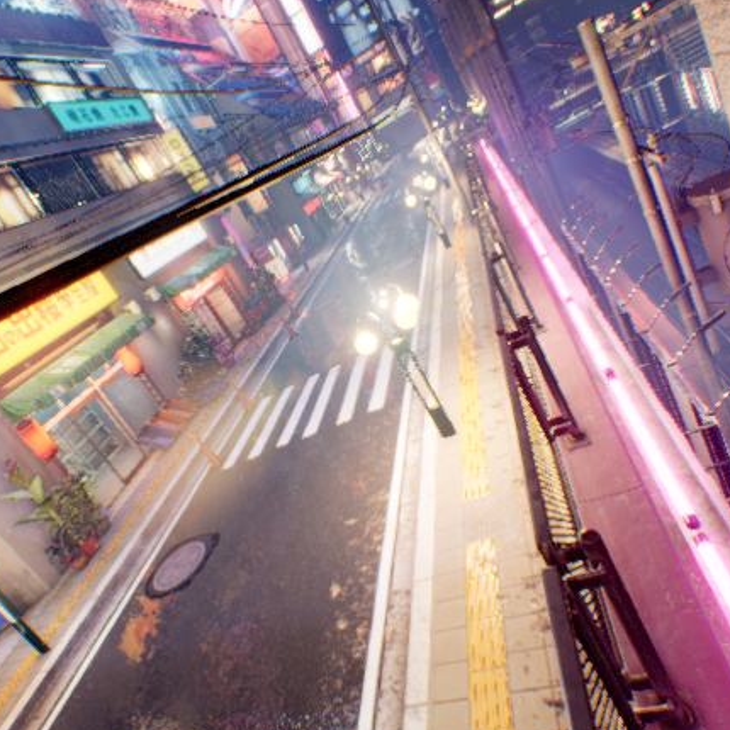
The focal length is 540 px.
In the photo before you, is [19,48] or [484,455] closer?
[484,455]

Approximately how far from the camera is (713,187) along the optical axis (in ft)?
26.7

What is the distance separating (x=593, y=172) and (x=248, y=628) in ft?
152

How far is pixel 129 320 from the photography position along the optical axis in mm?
15049

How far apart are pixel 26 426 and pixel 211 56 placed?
3894cm

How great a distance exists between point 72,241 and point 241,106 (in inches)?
817

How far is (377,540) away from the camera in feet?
23.6

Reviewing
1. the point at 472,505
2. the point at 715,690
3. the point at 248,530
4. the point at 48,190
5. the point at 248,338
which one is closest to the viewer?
the point at 715,690

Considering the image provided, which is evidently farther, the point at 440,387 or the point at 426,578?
the point at 440,387

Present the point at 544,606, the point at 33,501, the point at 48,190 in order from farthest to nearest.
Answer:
the point at 48,190, the point at 33,501, the point at 544,606

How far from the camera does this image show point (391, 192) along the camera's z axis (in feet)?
133

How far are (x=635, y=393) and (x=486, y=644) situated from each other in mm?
3371

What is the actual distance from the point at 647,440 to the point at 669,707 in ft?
8.75

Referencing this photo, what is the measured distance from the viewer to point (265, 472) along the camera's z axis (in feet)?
34.8

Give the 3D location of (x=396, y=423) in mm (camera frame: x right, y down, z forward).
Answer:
(519, 1048, 9719)

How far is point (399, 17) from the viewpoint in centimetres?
6953

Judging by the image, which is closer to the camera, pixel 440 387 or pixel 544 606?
pixel 544 606

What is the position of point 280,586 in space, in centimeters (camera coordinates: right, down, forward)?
(-117, 305, 734)

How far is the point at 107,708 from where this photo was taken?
6.86 metres

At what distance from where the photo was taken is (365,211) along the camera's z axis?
38.7 meters

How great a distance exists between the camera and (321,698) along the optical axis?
5479 millimetres

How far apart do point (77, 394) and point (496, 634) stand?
15.5m

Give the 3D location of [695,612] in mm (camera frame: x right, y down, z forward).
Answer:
(1889, 1432, 3314)
